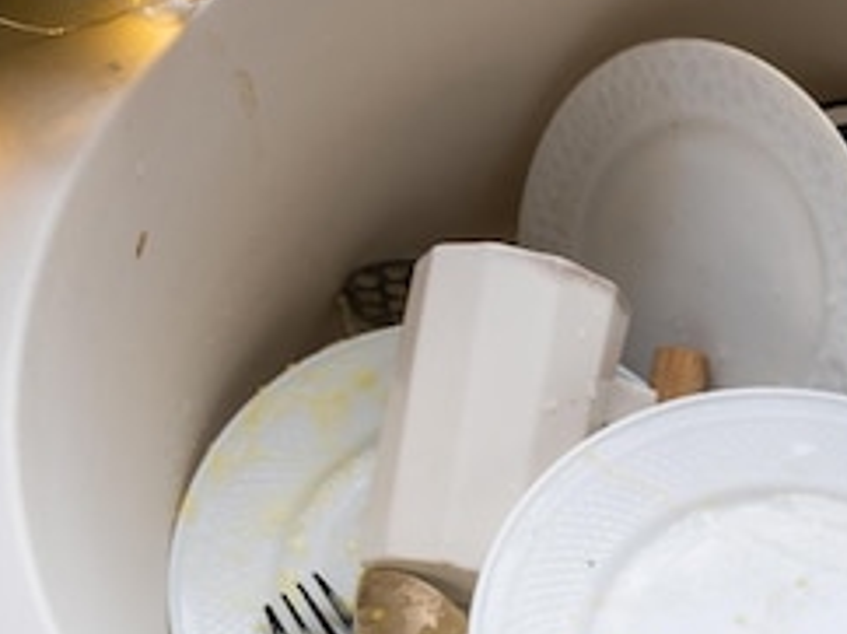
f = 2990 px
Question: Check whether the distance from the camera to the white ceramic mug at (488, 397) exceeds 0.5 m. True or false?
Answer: true

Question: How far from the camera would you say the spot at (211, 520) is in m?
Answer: 1.029 m

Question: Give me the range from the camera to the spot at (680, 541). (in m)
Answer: 0.978 m

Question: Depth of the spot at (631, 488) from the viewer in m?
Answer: 0.979 m

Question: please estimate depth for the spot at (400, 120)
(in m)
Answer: 1.092 m

